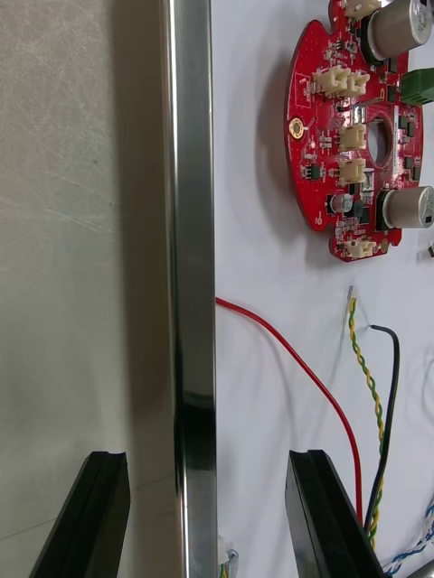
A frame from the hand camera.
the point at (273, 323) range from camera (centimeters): 14.1
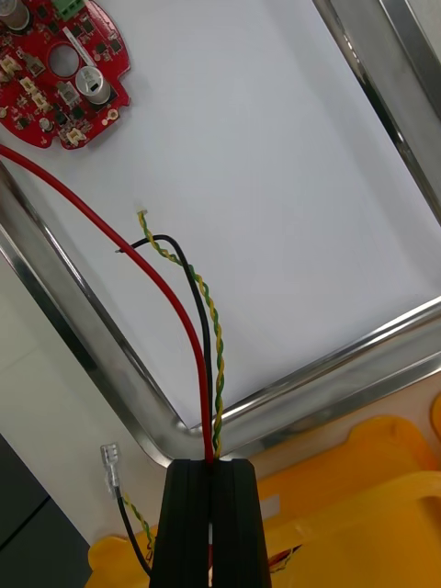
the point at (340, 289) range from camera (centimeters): 23.1
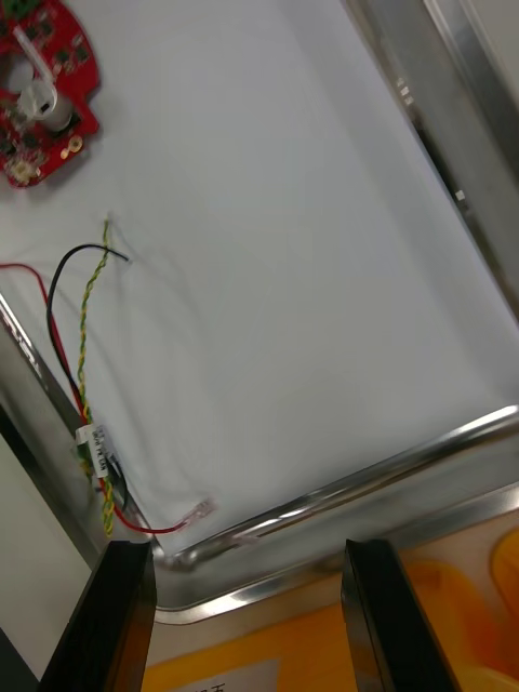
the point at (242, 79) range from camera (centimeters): 18.3
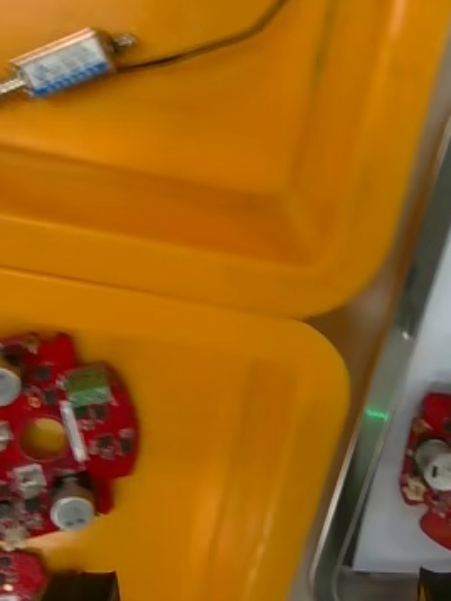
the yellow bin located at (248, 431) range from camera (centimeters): 26.6
